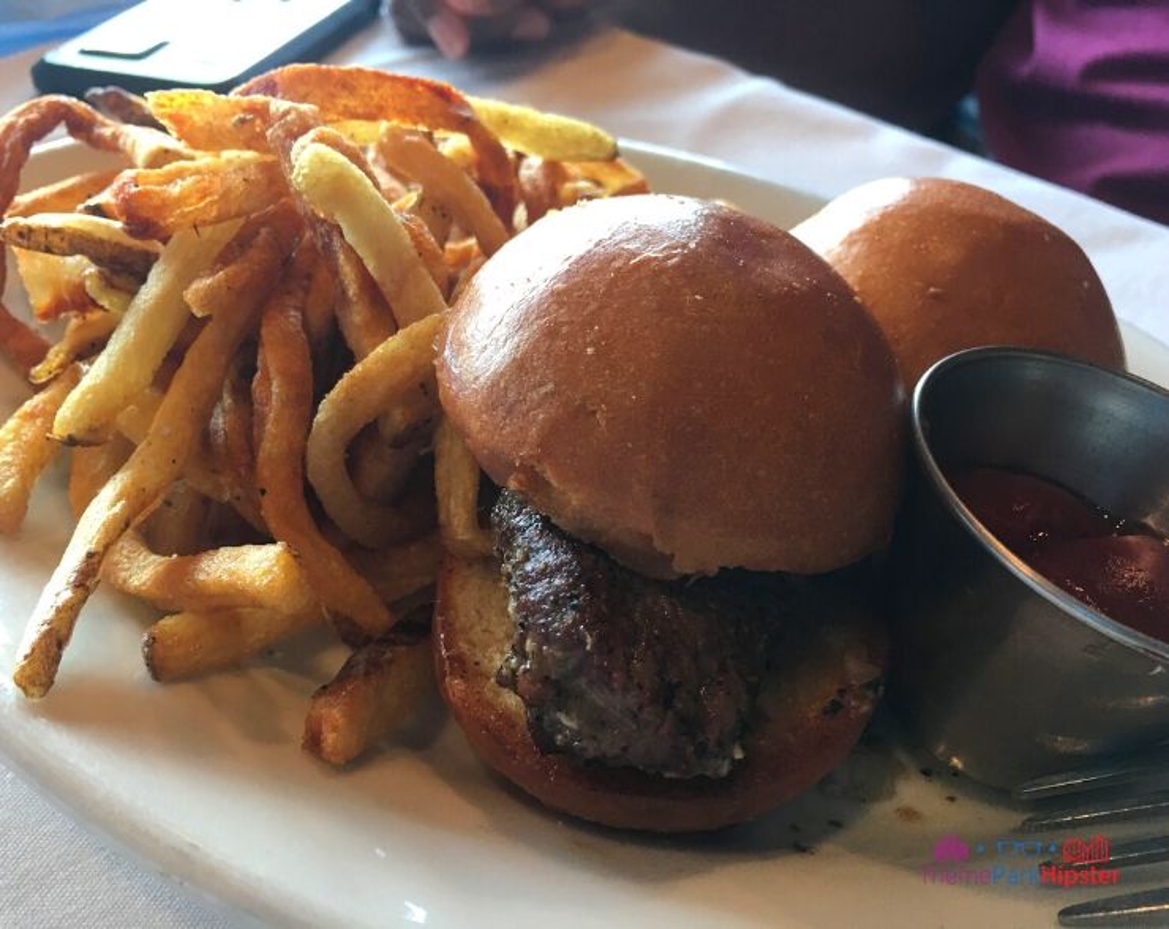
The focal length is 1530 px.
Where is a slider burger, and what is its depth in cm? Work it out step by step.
Position in the image: (669, 512)
Endpoints: (664, 830), (669, 199)
Span in the image = √((669 - 664)² + (830 - 199)²) = 631 px
Physical span ≈ 9.2 cm
Depth = focal length · physical span / span in the image = 1530 · 9.2 / 631 = 22.3 cm
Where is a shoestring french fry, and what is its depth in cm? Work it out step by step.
Position in the image: (139, 477)
Endpoints: (16, 683), (275, 247)
Span in the image = √((275 - 16)² + (683 - 247)²) = 507 px
Physical span ≈ 7.7 cm
Depth = focal length · physical span / span in the image = 1530 · 7.7 / 507 = 23.2 cm
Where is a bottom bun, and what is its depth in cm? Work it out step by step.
Position in the image: (656, 803)
Endpoints: (447, 702), (868, 718)
Span in the image = √((868 - 447)² + (718 - 702)²) = 421 px
Physical span ≈ 6.4 cm
Depth = focal length · physical span / span in the image = 1530 · 6.4 / 421 = 23.3 cm
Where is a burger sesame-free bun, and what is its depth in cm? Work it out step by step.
Position in the image: (678, 387)
Endpoints: (460, 299), (899, 479)
Span in the image = √((899 - 460)² + (479 - 299)²) = 474 px
Physical span ≈ 7.0 cm
Depth = focal length · physical span / span in the image = 1530 · 7.0 / 474 = 22.6 cm
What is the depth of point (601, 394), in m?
0.220
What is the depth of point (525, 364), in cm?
22.5
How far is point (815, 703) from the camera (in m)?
0.239
